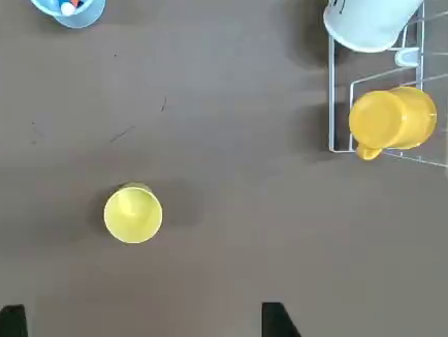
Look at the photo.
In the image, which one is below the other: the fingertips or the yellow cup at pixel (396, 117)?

In the image, the fingertips are below the yellow cup at pixel (396, 117).

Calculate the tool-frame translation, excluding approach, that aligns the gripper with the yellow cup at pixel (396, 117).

It's 25 centimeters to the right and 7 centimeters up.

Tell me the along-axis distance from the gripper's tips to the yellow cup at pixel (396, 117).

28 centimeters more.

